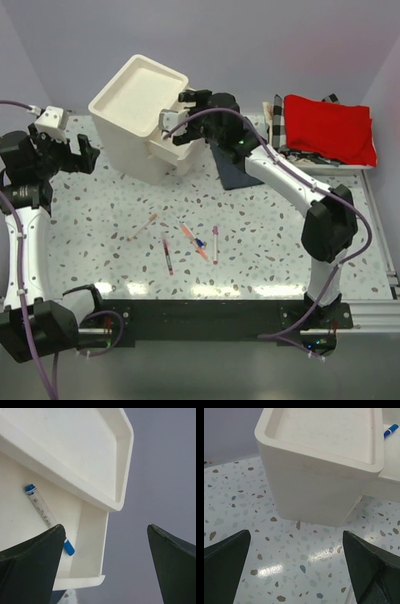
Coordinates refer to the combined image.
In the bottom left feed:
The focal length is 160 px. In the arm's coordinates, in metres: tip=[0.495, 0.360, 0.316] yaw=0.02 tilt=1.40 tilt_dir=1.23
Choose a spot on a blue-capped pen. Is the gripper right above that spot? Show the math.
Blue-capped pen: at (45, 515)
Where the gripper would land: (11, 536)
Gap right in the picture ≈ 0.047 m
Gap up in the picture ≈ 0.038 m
Picture right, in the arm's axes = (cos(yaw), sin(yaw)) = (cos(0.02), sin(0.02)) = (1.000, 0.020)
Picture up, in the arm's axes = (-sin(yaw), cos(yaw)) = (-0.020, 1.000)
Move = gap right * picture right + gap up * picture up = 0.047 * (1.000, 0.020) + 0.038 * (-0.020, 1.000) = (0.046, 0.039) m
Target = tip + move = (0.495, 0.360) + (0.046, 0.039) = (0.541, 0.399) m
Length of the move = sqrt(0.046^2 + 0.039^2) = 0.060 m
Lined up (within 0.02 m)? 0.060 >= 0.02, so no
